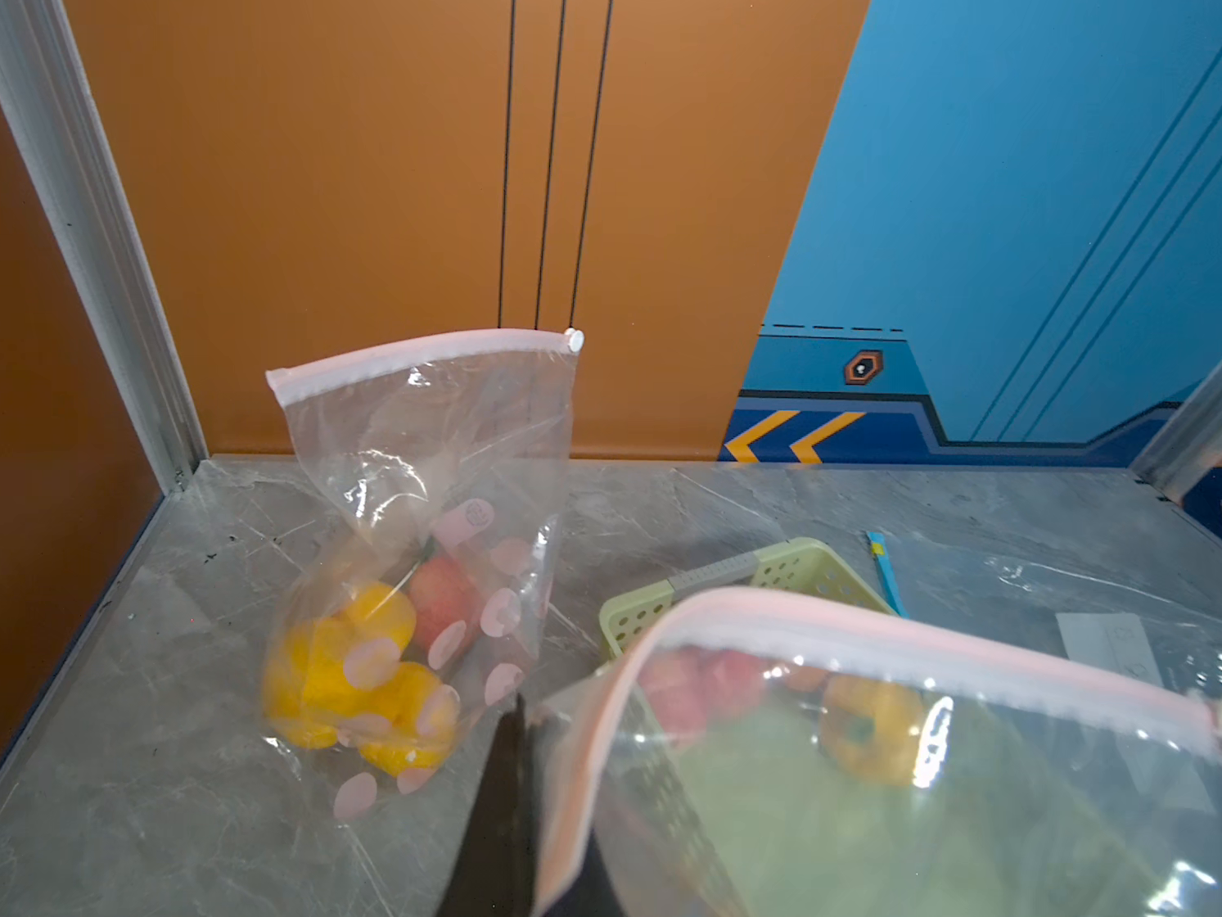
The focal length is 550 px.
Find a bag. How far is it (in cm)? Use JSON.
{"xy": [431, 425], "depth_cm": 29.9}
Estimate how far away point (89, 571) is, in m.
0.47
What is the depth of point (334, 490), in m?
0.25
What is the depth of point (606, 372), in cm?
59.8
